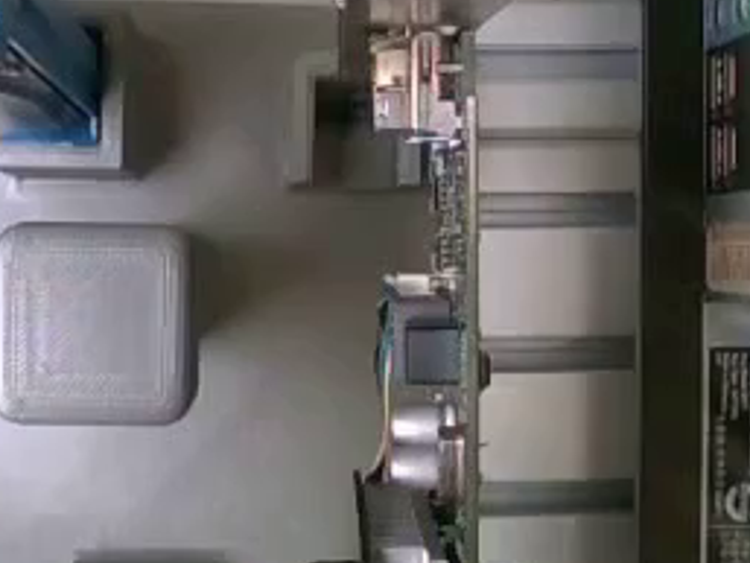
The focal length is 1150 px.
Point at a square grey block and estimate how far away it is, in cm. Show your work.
Position in the image: (91, 299)
Opposite edges: (93, 226), (93, 424)
Size in pixels = 424 − 226 = 198 px
Physical size ≈ 2.8 cm
Distance = focal length × physical size ÷ size in pixels = 1150 × 2.8 ÷ 198 = 16.3 cm
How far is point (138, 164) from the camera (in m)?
0.299
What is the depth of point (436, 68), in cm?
14.7
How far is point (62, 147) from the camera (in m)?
0.270
